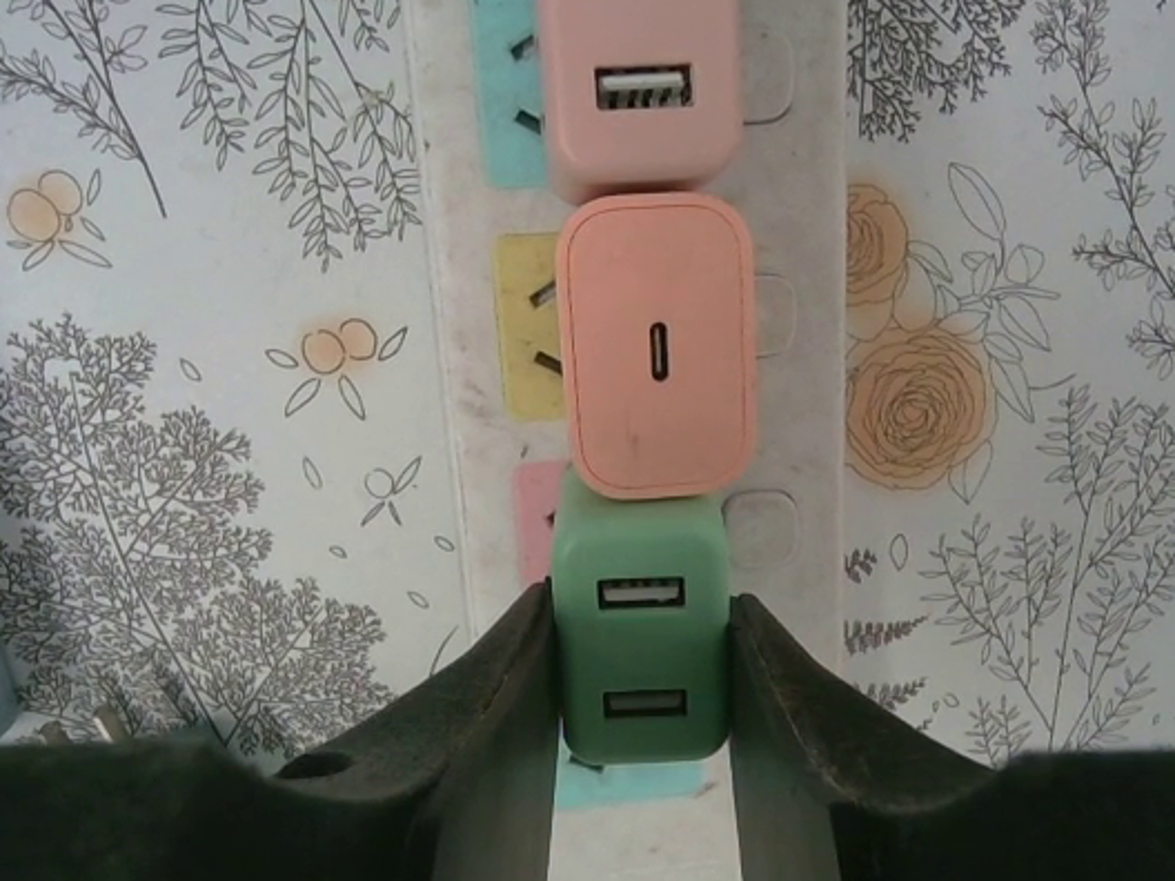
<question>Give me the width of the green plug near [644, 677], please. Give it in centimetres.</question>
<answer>2.5 cm</answer>
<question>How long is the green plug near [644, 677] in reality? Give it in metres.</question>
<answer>0.040 m</answer>
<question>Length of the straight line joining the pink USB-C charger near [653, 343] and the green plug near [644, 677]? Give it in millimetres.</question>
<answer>48 mm</answer>
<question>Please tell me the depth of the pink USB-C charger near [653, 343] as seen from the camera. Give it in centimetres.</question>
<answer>11.9 cm</answer>
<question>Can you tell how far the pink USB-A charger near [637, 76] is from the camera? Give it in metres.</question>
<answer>0.110 m</answer>
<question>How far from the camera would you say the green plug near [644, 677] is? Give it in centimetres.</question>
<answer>12.7 cm</answer>
